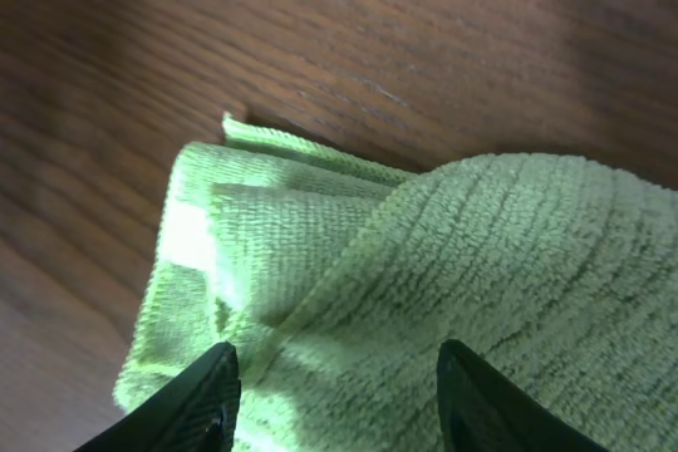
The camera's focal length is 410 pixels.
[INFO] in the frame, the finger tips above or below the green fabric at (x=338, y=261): Below
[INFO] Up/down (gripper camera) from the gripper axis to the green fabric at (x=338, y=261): Up
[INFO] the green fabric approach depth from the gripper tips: 0.03 m
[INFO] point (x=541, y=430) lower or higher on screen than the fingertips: Lower
